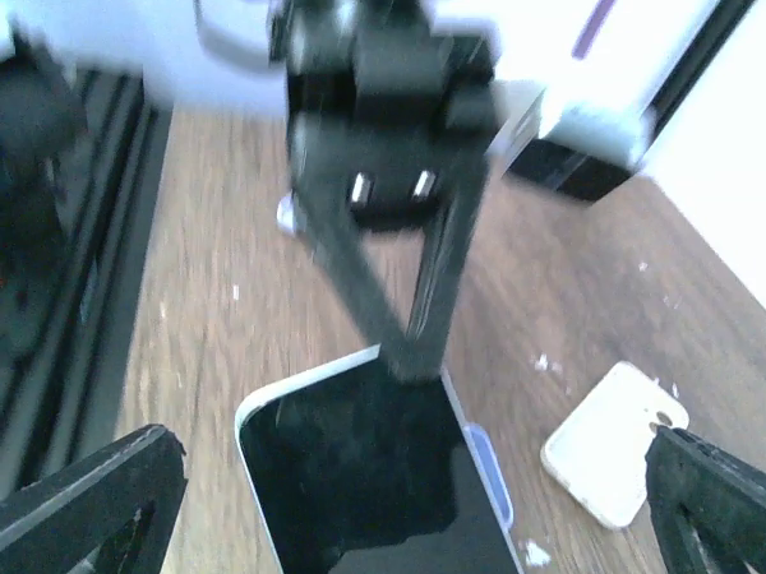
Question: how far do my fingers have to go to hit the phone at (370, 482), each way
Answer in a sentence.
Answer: Relative to the gripper's fingertips, the phone at (370, 482) is positioned 1.3 centimeters to the left, 5.5 centimeters down and 4.4 centimeters forward.

